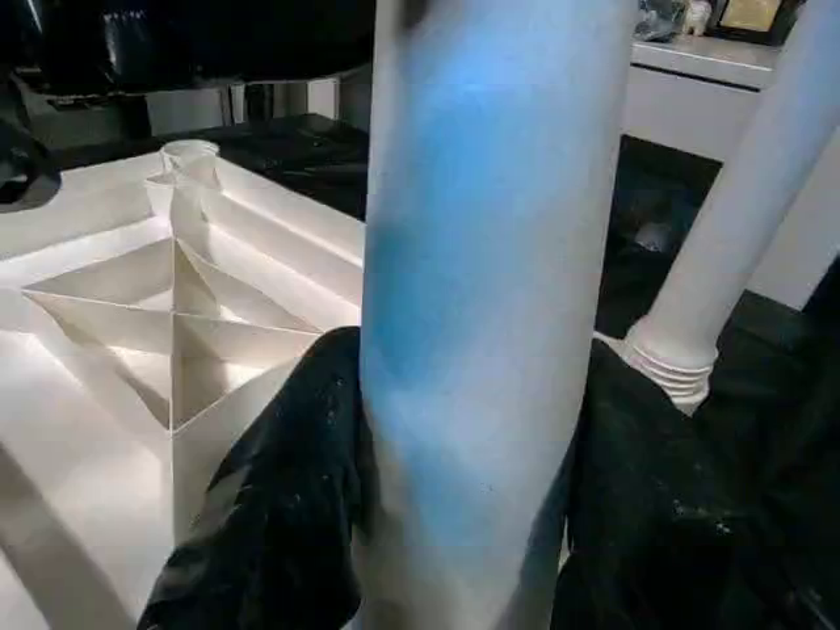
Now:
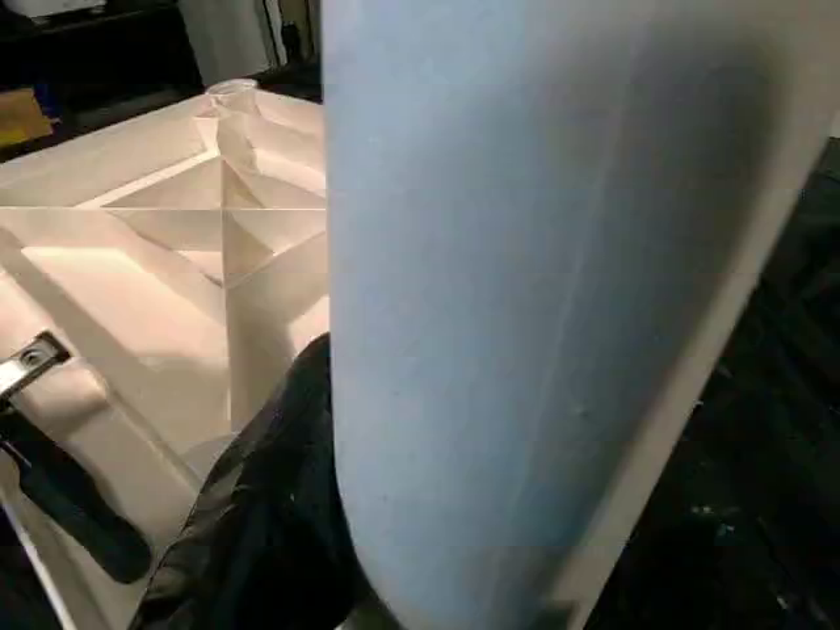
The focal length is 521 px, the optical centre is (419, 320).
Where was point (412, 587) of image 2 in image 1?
out of view
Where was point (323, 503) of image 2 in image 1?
on the gripper
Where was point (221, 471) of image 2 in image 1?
on the gripper
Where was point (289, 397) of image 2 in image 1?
on the gripper
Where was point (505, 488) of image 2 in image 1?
out of view
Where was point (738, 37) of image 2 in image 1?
out of view
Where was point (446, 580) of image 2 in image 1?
out of view
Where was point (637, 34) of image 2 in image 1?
out of view
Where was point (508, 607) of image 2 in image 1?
out of view
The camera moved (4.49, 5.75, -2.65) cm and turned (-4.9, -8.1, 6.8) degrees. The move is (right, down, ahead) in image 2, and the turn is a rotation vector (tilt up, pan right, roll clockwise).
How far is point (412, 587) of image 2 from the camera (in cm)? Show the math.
Match in image 1: out of view, so can't triangulate
Estimated depth ≈ 6.7 cm
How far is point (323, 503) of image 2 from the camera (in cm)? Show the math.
Match in image 1: it moves with the camera, so can't triangulate
Estimated depth ≈ 6.8 cm
